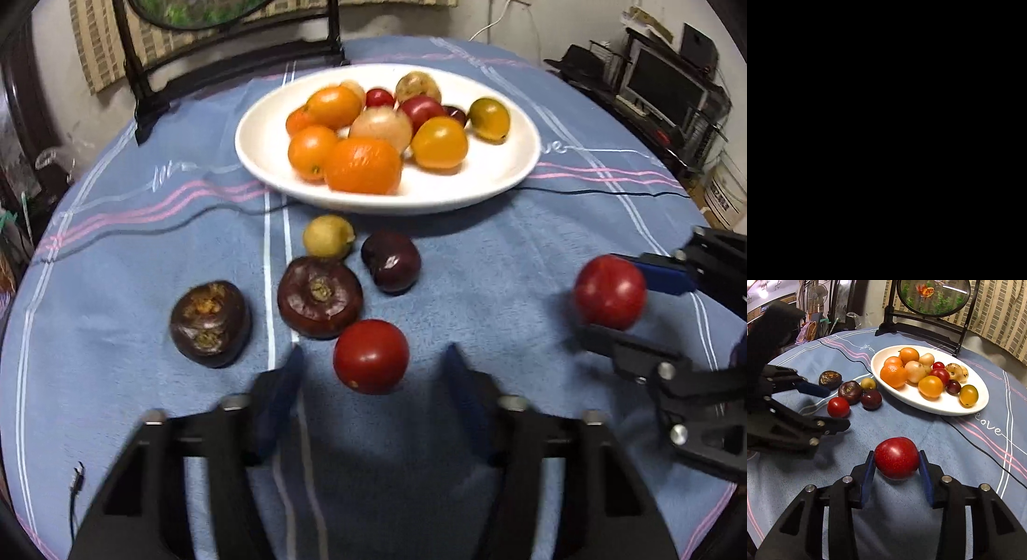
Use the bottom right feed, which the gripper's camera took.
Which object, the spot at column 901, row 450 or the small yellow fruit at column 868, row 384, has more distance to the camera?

The small yellow fruit at column 868, row 384.

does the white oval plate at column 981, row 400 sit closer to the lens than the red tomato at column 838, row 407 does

No.

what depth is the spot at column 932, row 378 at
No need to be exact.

20 centimetres.

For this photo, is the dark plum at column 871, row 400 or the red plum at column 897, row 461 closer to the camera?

The red plum.

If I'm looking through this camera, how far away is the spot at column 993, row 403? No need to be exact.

24 centimetres.

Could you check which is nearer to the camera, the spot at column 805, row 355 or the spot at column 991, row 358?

The spot at column 805, row 355.

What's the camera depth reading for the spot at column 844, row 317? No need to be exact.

124 centimetres.

